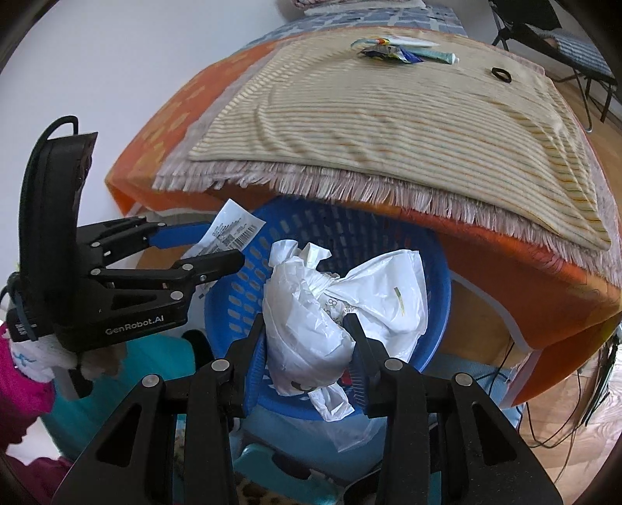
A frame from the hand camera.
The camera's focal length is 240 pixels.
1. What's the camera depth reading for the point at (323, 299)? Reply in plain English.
About 4.7 in from the camera.
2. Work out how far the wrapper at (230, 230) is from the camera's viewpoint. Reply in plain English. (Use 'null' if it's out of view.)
Roughly 7.6 in.
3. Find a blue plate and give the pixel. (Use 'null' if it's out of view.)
null
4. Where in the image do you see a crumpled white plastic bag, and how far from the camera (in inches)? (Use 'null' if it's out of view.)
(335, 307), 4.7 in
